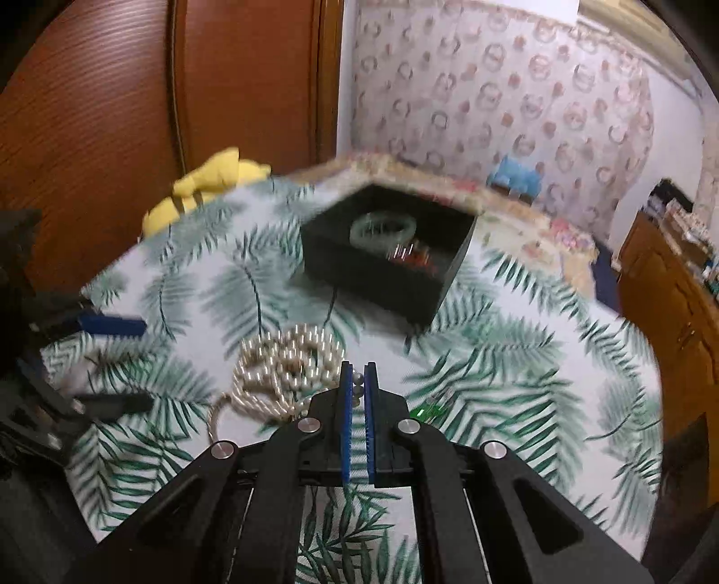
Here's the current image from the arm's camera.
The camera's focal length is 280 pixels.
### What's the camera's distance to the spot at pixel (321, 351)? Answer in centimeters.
18.4 centimetres

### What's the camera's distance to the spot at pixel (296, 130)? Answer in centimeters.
109.7 centimetres

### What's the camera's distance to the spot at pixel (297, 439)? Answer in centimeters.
7.3 centimetres

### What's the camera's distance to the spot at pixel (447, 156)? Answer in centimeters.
176.3 centimetres

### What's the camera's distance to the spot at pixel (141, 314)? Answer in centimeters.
22.0 centimetres

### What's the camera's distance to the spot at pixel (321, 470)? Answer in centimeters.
6.6 centimetres

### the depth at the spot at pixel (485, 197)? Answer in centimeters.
114.0 centimetres

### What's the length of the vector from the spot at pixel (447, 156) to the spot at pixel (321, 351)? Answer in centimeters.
205.0 centimetres

